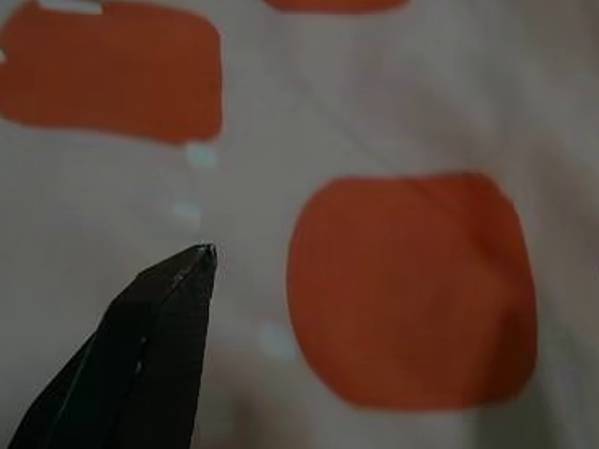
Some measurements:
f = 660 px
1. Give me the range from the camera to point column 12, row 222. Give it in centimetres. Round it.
I'd say 14 centimetres.
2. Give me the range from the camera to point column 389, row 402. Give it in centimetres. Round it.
I'd say 14 centimetres.
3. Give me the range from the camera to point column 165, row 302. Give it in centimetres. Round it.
I'd say 9 centimetres.
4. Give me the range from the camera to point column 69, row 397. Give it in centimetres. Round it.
I'd say 8 centimetres.
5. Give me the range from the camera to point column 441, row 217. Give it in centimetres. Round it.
I'd say 16 centimetres.
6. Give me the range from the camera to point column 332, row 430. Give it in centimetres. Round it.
I'd say 14 centimetres.
